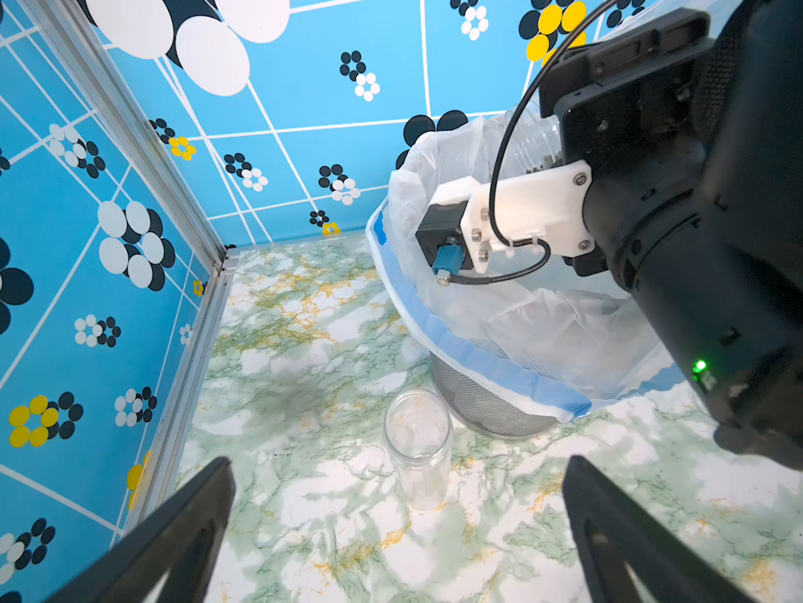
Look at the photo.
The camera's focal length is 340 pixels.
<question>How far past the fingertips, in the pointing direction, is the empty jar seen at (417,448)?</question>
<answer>10.8 cm</answer>
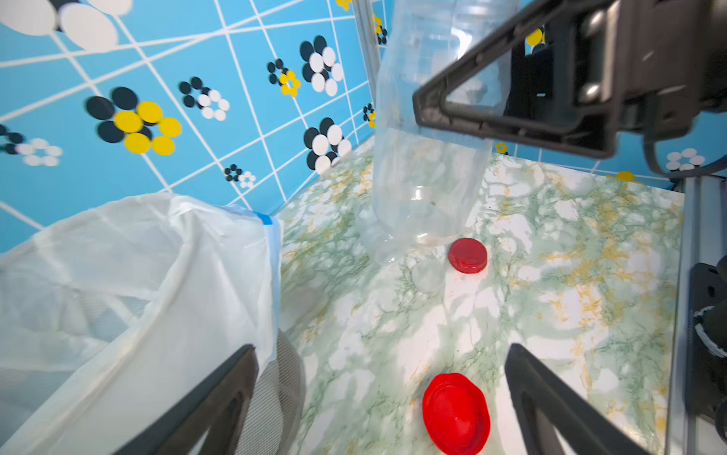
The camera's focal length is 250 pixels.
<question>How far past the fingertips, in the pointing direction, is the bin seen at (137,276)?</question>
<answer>17.2 cm</answer>
